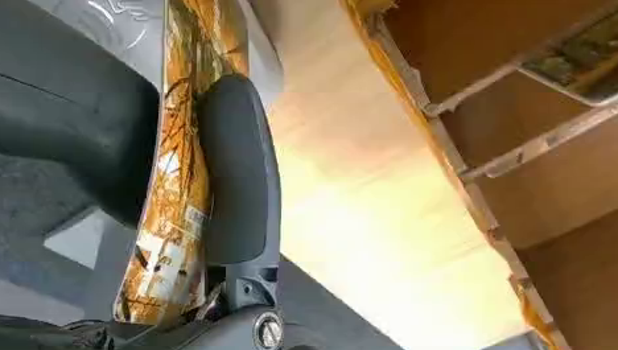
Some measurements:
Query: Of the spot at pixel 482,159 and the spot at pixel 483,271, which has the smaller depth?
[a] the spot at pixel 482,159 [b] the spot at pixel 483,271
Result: a
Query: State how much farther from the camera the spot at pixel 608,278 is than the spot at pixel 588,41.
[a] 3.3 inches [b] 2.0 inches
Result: a
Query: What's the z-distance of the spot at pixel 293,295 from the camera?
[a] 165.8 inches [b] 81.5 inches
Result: b
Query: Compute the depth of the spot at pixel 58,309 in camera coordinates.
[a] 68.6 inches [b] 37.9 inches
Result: a
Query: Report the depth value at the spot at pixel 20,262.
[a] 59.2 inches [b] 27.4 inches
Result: a
